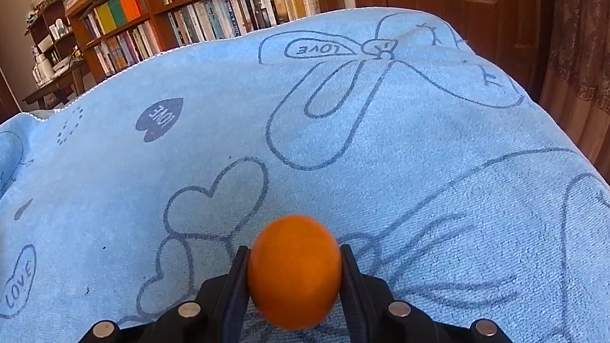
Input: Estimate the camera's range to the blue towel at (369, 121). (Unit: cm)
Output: 20.6 centimeters
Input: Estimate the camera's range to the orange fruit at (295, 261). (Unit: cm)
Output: 9.6 centimeters
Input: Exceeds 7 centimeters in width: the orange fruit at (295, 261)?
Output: no
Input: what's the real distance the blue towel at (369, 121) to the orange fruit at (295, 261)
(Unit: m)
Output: 0.140 meters
